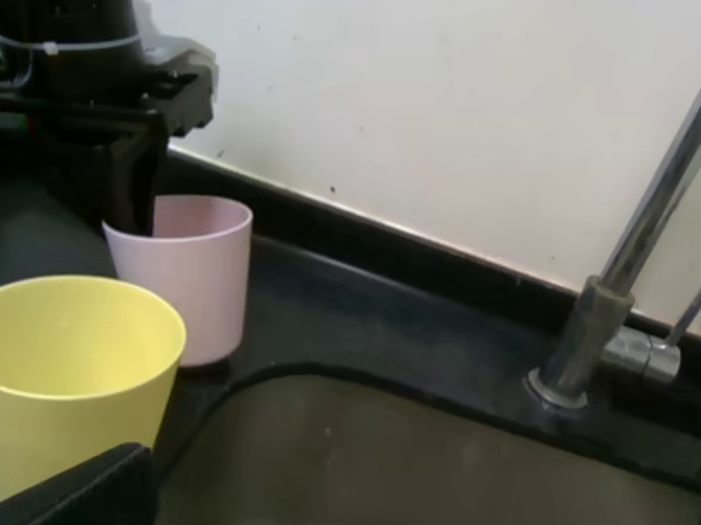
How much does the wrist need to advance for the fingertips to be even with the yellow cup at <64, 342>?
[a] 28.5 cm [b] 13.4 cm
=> [b]
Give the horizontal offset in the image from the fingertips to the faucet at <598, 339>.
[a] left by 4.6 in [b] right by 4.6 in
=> [b]
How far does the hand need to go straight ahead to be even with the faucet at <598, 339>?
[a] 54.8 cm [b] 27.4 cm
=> [b]
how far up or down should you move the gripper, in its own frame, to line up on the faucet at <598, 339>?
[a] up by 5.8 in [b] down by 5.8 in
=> [b]
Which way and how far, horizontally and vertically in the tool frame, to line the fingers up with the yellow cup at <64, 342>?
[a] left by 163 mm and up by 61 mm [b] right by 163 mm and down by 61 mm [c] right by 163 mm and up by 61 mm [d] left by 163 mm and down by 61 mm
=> [d]
